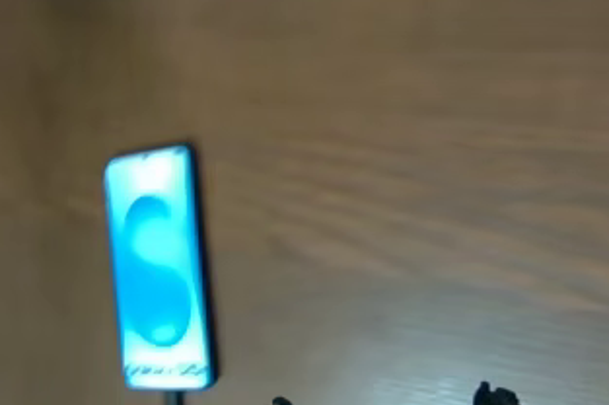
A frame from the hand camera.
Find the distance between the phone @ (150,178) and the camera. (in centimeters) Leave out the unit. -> 41.4
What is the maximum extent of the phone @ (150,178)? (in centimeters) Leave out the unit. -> 15.6
